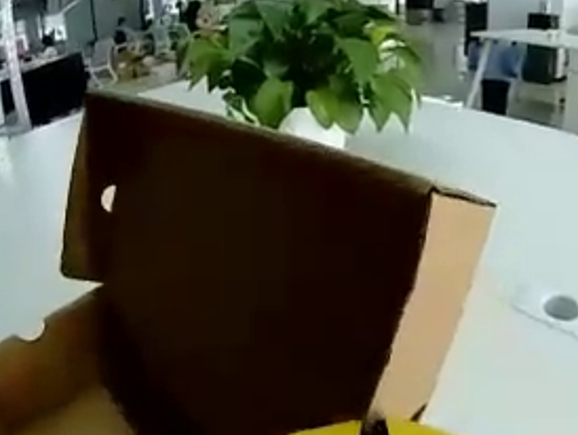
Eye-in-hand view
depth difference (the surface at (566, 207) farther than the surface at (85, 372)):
196mm.
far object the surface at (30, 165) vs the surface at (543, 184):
The surface at (30, 165).
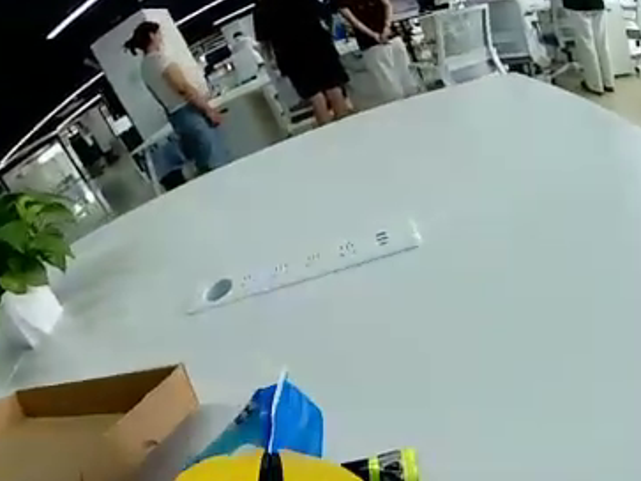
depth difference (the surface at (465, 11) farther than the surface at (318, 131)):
974mm.
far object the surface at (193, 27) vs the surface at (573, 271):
The surface at (193, 27).
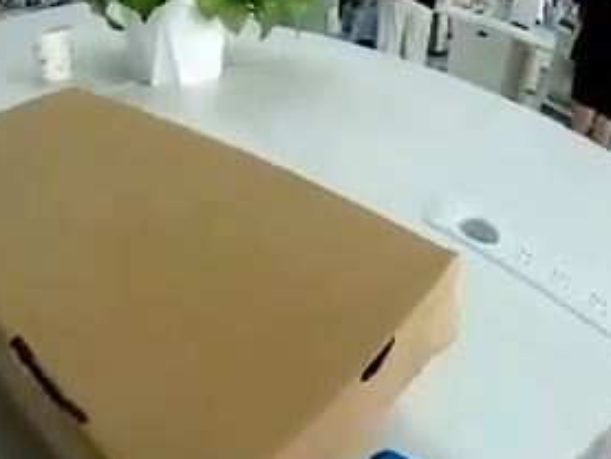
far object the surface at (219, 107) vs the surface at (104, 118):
The surface at (219, 107).
